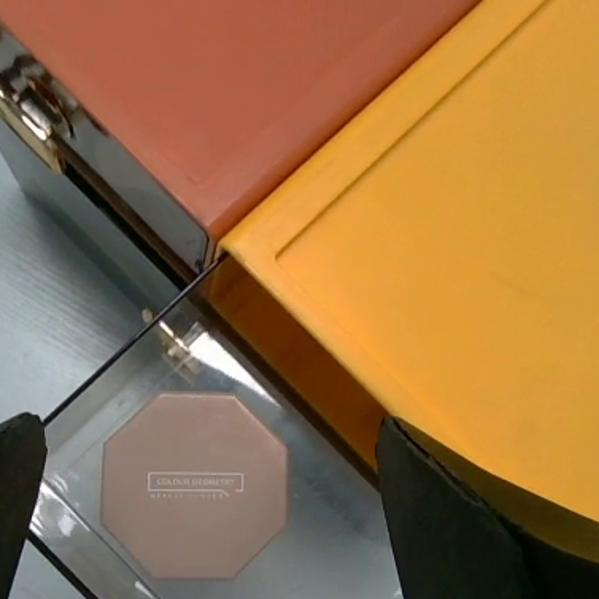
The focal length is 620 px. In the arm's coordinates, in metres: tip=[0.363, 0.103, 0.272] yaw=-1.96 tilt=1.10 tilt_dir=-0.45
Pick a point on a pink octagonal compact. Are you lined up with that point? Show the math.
Pink octagonal compact: pixel (196, 483)
Spot straight below the gripper: (194, 450)
Offset right in the image ≈ 0.000 m
Offset up in the image ≈ -0.012 m
Image right, in the arm's axes = (cos(yaw), sin(yaw)) = (cos(-1.96), sin(-1.96)) = (-0.379, -0.925)
Image up, in the arm's axes = (-sin(yaw), cos(yaw)) = (0.925, -0.379)
Move = offset right × image right + offset up × image up = 0.000 × (-0.379, -0.925) + (-0.012) × (0.925, -0.379) = (-0.011, 0.005) m
New position = tip + move = (0.363, 0.103) + (-0.011, 0.005) = (0.352, 0.108) m
Distance to move = √((-0.011)² + 0.005²) = 0.012 m
Lined up (within 0.02 m)? 0.012 < 0.02, so yes
